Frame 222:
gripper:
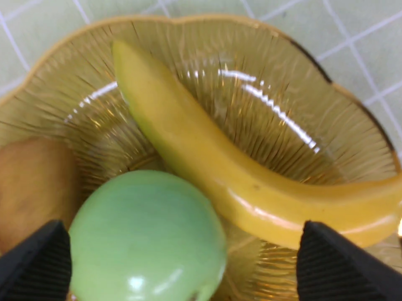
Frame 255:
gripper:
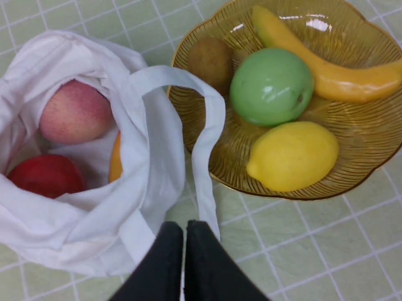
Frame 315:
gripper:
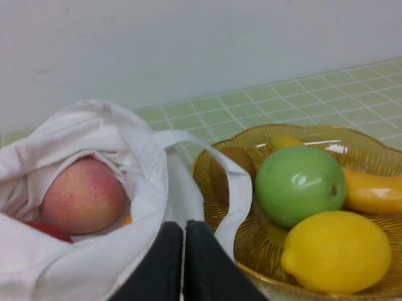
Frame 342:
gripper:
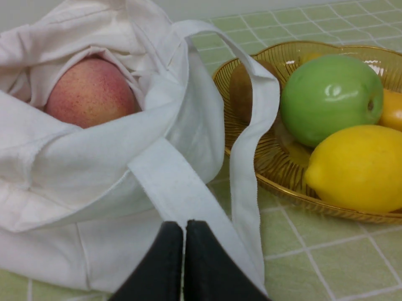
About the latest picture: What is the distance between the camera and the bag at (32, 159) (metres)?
The bag at (32, 159) has a depth from the camera of 0.174 m.

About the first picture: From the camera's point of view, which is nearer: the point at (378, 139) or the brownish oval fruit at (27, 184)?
Measured from the camera, the closer of the point at (378, 139) and the brownish oval fruit at (27, 184) is the brownish oval fruit at (27, 184).

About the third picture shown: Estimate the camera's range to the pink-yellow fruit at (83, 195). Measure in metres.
Measured from the camera, the pink-yellow fruit at (83, 195) is 0.334 m away.

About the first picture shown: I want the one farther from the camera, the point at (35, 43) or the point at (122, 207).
Of the point at (35, 43) and the point at (122, 207), the more remote from the camera is the point at (35, 43).

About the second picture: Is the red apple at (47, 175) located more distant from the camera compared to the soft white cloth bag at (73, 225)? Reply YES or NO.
YES.

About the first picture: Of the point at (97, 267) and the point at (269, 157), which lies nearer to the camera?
The nearer to the camera, of the point at (97, 267) and the point at (269, 157), is the point at (97, 267).

